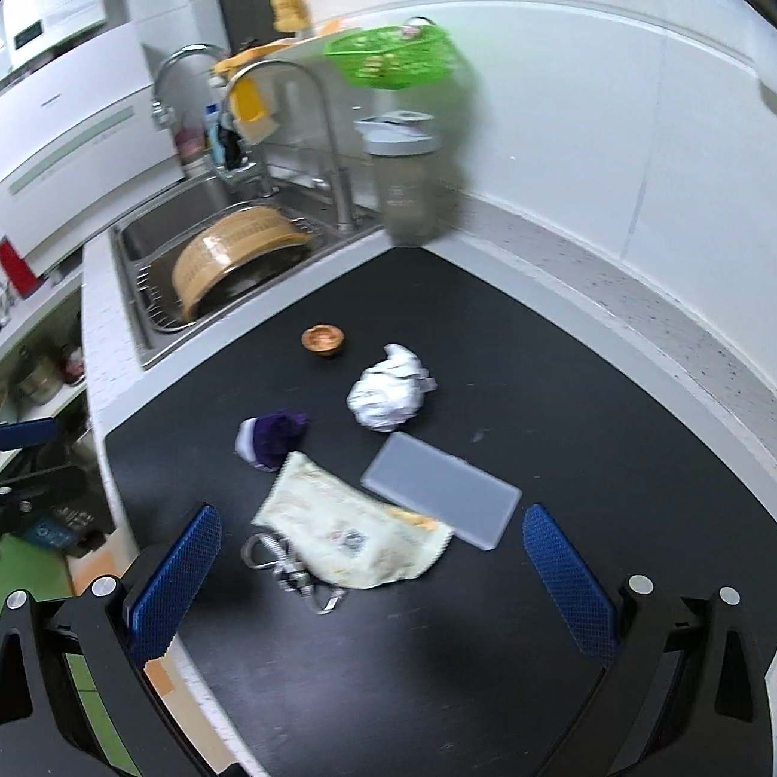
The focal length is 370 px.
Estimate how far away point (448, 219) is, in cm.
46.4
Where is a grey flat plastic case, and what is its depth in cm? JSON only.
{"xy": [441, 490], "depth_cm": 25.7}
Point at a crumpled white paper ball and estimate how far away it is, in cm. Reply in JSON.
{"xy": [387, 388], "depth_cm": 26.7}
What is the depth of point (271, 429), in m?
0.273
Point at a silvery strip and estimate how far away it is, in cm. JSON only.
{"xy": [280, 562], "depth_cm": 23.0}
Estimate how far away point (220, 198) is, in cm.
87.1
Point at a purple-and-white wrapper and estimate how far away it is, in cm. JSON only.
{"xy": [271, 439], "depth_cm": 27.4}
